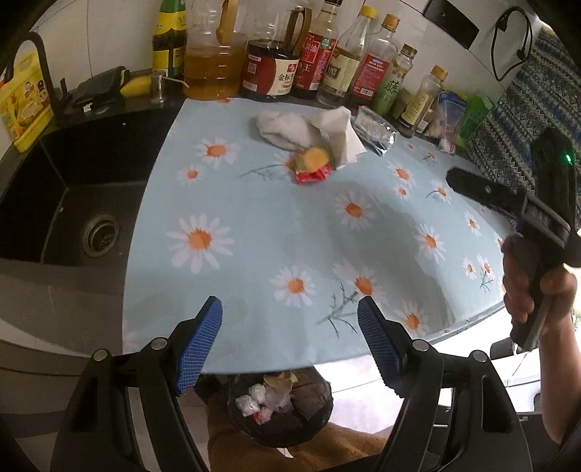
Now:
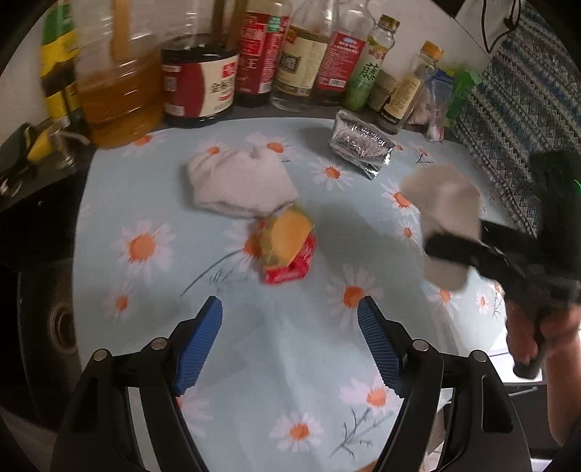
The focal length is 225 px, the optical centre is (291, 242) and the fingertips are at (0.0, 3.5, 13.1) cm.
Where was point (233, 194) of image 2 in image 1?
[286, 130]
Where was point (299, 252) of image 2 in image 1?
[320, 168]
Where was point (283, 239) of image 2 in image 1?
[311, 159]
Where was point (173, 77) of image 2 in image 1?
[254, 64]
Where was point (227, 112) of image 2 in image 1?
[285, 97]
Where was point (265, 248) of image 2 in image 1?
[299, 163]
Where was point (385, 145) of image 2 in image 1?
[390, 130]
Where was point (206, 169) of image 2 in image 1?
[270, 117]
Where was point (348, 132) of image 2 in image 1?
[365, 119]
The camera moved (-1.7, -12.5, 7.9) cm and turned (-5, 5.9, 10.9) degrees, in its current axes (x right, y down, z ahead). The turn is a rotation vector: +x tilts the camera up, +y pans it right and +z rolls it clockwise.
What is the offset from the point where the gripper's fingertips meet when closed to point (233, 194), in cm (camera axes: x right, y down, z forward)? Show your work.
In image 1: (286, 130)
Lens distortion: too large to triangulate
Depth ≈ 17.3 cm
Right of the camera ≈ -4.7 cm
Down from the camera ≈ -3.9 cm
Offset = (right, down, depth) - fingertips = (-4.7, -3.9, 17.3) - (0.0, 3.5, 13.1) = (-4.7, -7.4, 4.2) cm
Between the fingers? no
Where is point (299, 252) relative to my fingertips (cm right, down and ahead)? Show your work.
In image 1: (320, 168)
Lens distortion: small
With the camera's turn undone = (320, 168) rotated by (5, -5.9, -10.9) degrees = (281, 144)
Shift in y = 144 - 252 = -108 px
Pixels from centre = 144 - 242 = -98 px
Depth = (focal length * move down - pixels from centre * move ahead) / shift = (225 * (-12.5) - (-98) * 7.9) / (-108) = (-2812.5 - (-774.2)) / (-108) = -2038.3 / (-108) = 18.9 cm
Right of the camera = (x - centre x) * depth / focal length = (299 - 291) * 18.9 / 225 = 0.7 cm
Down from the camera = (y - centre y) * depth / focal length = (252 - 242) * 18.9 / 225 = 0.8 cm
Offset = (right, down, depth) - fingertips = (0.7, 0.8, 18.9) - (0.0, 3.5, 13.1) = (0.7, -2.7, 5.8) cm
Between the fingers? no
